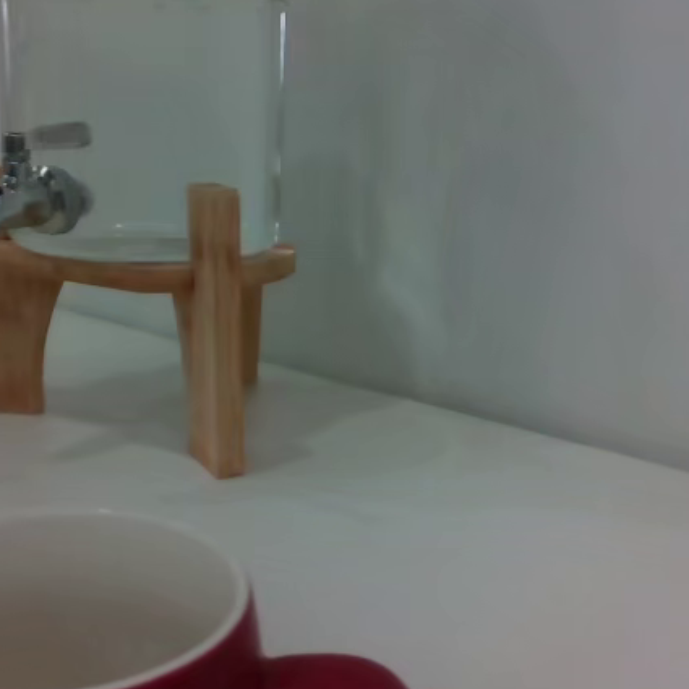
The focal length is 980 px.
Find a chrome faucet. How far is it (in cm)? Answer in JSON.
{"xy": [44, 200], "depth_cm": 47.7}
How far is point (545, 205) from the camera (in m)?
0.552
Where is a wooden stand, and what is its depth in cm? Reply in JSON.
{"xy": [12, 284], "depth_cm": 55.5}
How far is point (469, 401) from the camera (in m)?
0.606
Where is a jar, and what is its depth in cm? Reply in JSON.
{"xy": [159, 54], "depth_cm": 46.9}
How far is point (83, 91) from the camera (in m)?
0.475
